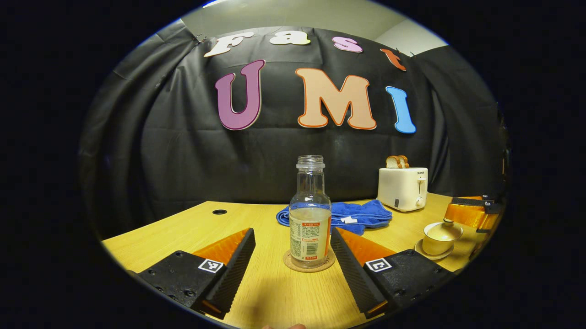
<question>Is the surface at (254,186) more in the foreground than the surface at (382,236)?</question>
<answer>No.</answer>
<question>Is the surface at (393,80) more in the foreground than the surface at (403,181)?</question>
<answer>No.</answer>
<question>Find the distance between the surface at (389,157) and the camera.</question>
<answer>I'd say 0.477 m.</answer>
